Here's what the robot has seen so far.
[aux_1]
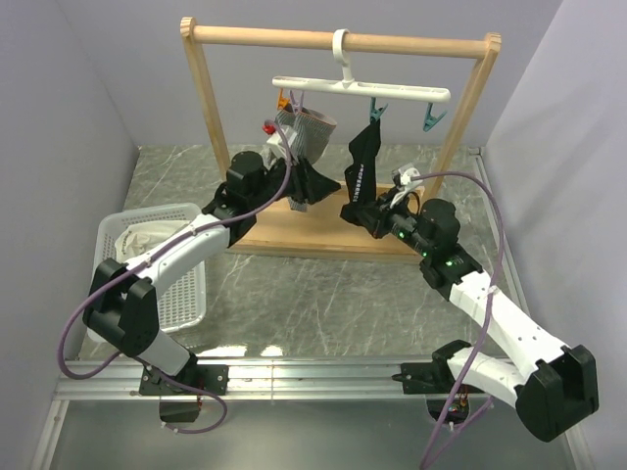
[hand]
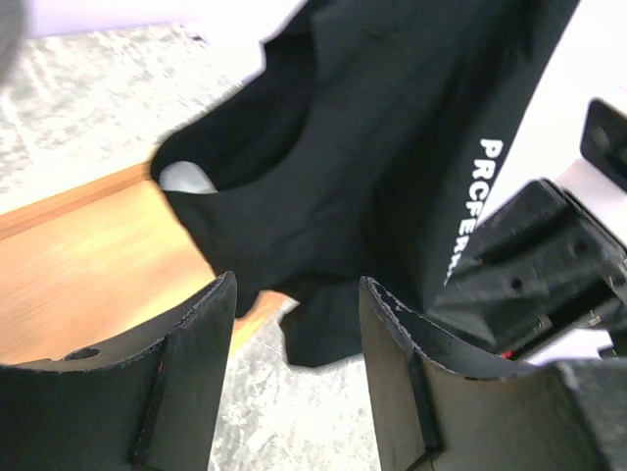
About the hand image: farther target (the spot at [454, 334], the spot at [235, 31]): The spot at [235, 31].
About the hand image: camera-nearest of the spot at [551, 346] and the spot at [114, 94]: The spot at [551, 346].
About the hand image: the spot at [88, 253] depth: 38.7 cm.
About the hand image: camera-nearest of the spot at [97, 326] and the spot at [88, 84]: The spot at [97, 326].
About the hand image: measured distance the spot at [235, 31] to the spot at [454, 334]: 69.0 cm.
